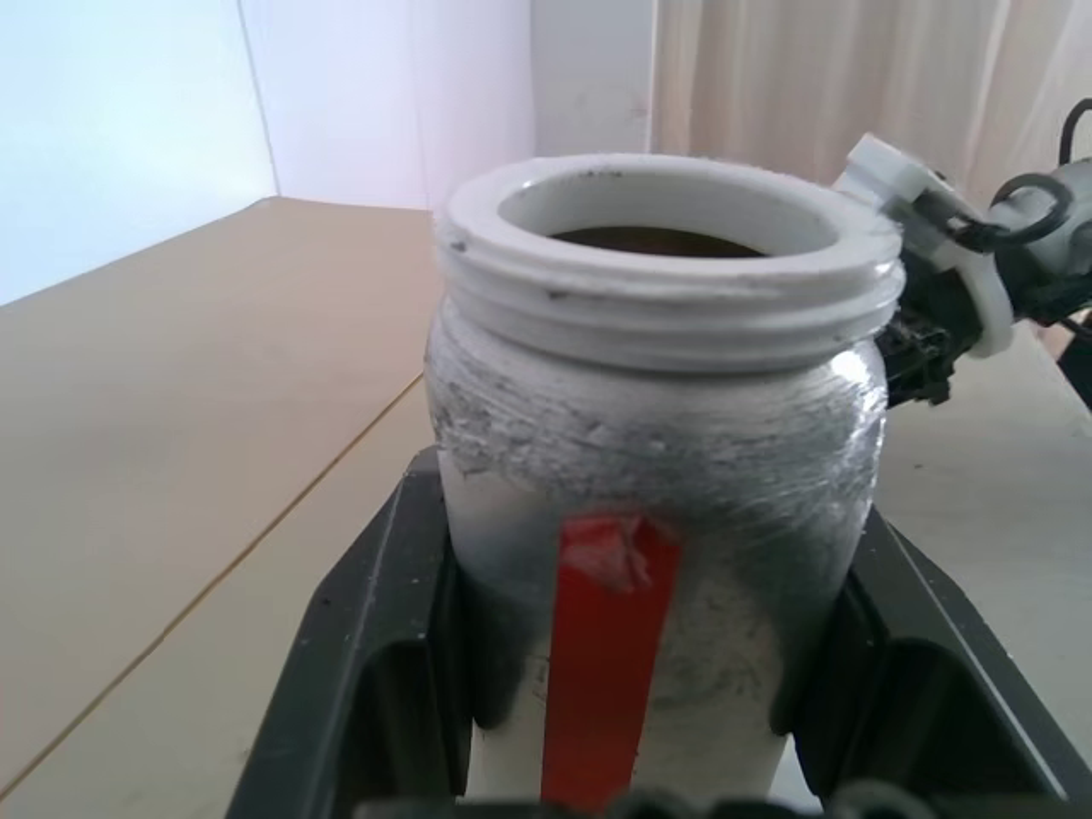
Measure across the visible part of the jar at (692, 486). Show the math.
Physical size: about 3.9 cm
Edge pixels: (441, 469), (868, 499)
Size in the image = sqrt((868 - 441)^2 + (499 - 469)^2) = 428 px
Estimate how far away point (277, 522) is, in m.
0.291
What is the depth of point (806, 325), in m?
0.052
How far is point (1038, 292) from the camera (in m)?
0.281
